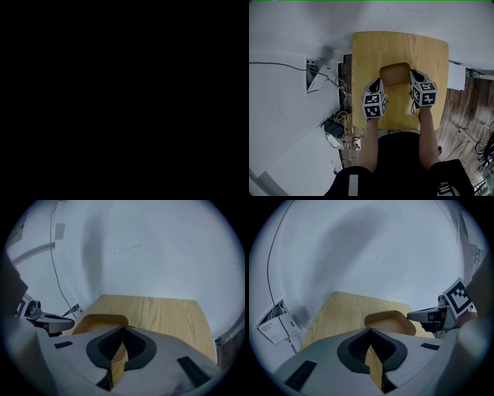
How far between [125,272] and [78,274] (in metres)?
0.494

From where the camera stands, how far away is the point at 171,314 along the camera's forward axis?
0.169 meters

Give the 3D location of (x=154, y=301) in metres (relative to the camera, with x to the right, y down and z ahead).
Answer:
(0.152, 0.022, 0.251)

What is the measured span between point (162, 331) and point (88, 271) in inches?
21.45

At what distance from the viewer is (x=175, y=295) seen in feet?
0.708

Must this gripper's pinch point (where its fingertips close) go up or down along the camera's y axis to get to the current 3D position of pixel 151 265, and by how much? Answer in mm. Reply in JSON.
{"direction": "up", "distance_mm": 181}

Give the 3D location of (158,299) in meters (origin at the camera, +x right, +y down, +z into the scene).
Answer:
(0.176, 0.012, 0.255)

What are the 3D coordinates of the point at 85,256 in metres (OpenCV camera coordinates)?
(-0.266, -0.285, 0.319)

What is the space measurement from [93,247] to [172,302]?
51.0cm

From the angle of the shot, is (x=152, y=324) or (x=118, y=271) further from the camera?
(x=118, y=271)

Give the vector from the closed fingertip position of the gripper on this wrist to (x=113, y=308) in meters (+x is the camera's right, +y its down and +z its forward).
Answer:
(-0.038, 0.004, 0.184)

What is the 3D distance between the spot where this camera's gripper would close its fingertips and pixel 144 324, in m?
0.116

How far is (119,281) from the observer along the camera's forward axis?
31.9cm

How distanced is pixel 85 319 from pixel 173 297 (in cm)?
38.1

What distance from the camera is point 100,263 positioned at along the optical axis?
303mm

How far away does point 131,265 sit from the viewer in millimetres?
243

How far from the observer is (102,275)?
1.147 feet

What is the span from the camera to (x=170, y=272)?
183mm

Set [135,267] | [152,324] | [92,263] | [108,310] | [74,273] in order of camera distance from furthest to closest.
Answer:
1. [74,273]
2. [92,263]
3. [108,310]
4. [135,267]
5. [152,324]

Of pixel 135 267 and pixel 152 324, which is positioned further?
pixel 135 267

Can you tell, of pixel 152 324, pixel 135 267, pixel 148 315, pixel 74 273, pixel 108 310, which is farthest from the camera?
pixel 74 273

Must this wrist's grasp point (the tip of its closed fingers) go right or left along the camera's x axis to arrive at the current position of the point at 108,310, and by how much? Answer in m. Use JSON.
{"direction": "left", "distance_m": 0.067}

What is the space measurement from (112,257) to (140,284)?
0.196m

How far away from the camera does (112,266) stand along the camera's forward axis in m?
0.288

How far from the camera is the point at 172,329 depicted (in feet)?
0.431

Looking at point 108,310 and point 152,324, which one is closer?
point 152,324

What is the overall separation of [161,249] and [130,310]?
0.912 ft
